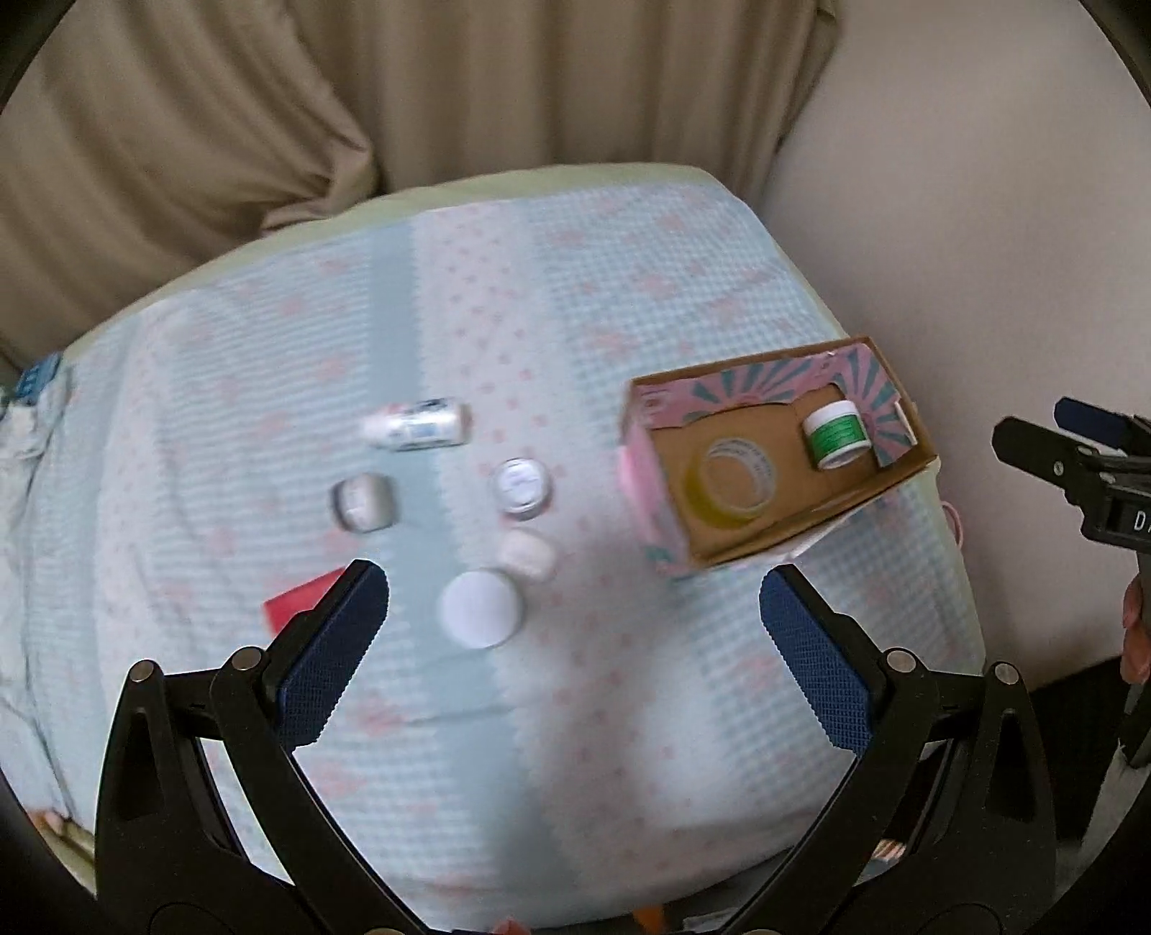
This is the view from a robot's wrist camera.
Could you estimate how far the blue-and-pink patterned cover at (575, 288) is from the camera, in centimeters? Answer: 60.3 cm
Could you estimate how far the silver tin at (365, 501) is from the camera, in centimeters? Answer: 41.3 cm
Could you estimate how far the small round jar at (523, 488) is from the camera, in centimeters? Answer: 44.7 cm
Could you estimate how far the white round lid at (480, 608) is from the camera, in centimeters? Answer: 38.8 cm
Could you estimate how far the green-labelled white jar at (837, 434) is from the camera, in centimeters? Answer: 42.3 cm
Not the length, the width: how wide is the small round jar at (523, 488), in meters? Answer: 0.059 m
